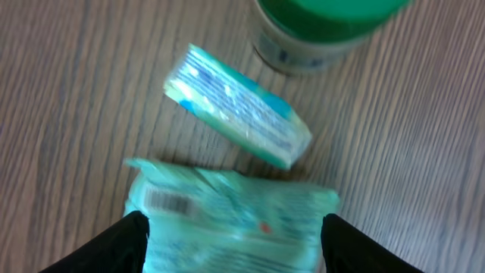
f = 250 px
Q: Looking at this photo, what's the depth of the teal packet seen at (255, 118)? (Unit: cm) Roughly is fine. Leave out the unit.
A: 12
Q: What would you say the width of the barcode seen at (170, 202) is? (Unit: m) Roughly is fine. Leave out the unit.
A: 0.01
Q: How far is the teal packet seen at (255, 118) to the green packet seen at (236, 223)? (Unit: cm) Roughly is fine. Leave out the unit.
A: 7
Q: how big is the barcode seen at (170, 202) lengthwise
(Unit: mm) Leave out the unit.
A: 29
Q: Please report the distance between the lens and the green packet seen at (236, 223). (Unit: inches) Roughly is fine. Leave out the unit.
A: 6
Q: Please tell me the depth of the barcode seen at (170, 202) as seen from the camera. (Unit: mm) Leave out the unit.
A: 148
